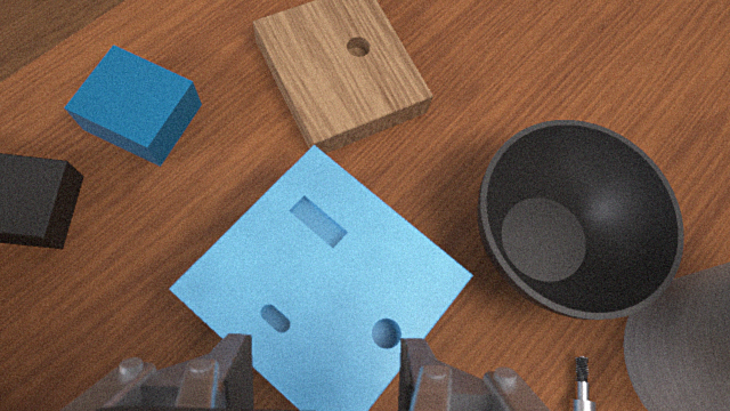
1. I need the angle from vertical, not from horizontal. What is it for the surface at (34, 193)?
~90°.
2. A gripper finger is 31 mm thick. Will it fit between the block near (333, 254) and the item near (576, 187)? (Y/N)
N.
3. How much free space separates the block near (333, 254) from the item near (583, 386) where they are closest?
~65 mm.
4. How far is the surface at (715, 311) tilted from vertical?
~0°.
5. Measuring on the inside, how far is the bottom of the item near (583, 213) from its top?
~40 mm.
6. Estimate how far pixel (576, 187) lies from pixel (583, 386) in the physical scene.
~93 mm.
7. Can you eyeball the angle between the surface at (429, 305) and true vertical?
~90°.
